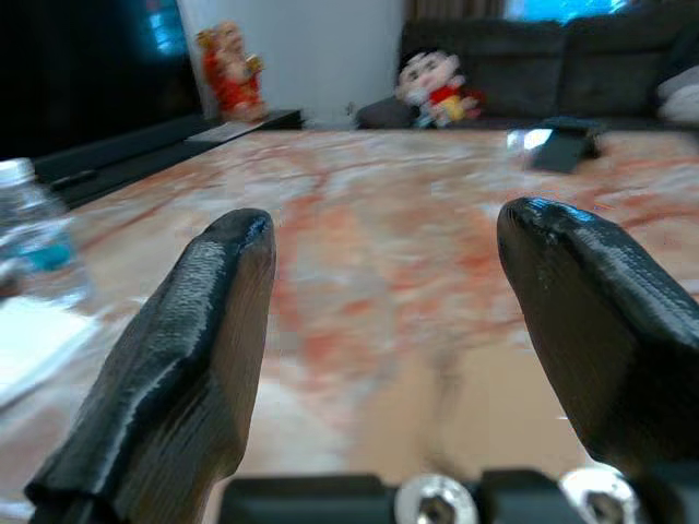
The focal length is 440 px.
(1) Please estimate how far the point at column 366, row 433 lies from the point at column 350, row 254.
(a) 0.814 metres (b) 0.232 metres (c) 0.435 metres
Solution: b
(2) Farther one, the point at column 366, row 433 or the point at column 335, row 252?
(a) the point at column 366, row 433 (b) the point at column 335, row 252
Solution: b
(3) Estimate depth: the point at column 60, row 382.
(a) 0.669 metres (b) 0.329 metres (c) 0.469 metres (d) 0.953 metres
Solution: b
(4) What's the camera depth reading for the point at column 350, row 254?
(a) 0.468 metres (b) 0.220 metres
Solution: a
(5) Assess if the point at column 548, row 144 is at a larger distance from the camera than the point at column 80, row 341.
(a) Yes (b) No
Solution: a
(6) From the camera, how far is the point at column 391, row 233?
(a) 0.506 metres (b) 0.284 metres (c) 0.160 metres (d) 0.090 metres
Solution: a
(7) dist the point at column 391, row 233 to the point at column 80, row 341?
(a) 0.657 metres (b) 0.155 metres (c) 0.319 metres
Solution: c
